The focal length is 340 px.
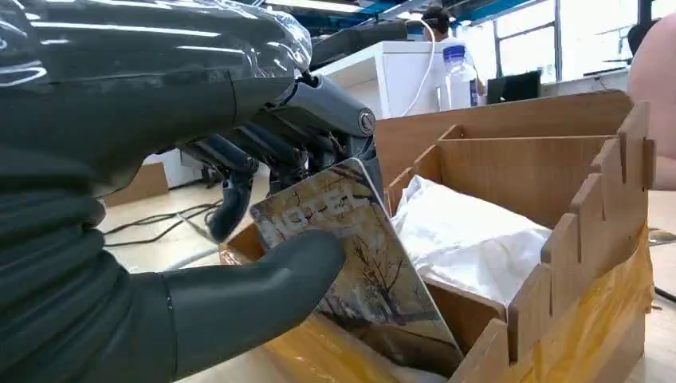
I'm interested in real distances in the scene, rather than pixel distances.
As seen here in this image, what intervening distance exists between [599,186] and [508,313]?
0.221 ft

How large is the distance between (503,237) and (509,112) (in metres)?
0.097

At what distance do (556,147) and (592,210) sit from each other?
45mm

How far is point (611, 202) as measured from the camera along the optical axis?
0.445ft

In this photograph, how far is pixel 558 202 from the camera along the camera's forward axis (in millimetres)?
166

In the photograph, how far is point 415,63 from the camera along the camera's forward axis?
504 millimetres

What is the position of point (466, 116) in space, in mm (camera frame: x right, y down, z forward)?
(80, -51, 223)

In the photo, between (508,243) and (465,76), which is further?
(465,76)

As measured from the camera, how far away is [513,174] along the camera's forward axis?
0.181 metres

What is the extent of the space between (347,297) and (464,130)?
5.95 inches

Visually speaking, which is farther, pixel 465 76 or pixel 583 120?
pixel 465 76

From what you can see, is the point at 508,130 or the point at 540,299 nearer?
the point at 540,299

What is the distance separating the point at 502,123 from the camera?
20.4 cm

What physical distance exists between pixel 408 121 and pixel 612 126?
0.131 meters

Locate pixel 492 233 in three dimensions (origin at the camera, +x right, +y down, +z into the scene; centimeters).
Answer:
(6.1, 1.6, 14.0)

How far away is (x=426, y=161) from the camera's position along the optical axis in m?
0.213

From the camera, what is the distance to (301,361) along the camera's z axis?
15.7 centimetres

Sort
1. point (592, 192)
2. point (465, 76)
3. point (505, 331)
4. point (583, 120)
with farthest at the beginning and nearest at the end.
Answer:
point (465, 76)
point (583, 120)
point (592, 192)
point (505, 331)

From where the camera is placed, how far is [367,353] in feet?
0.385

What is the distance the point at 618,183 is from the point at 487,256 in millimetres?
63

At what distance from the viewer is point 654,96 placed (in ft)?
1.717

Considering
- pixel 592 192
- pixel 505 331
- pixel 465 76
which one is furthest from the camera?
pixel 465 76

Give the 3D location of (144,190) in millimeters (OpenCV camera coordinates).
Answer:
(-710, -12, 1215)
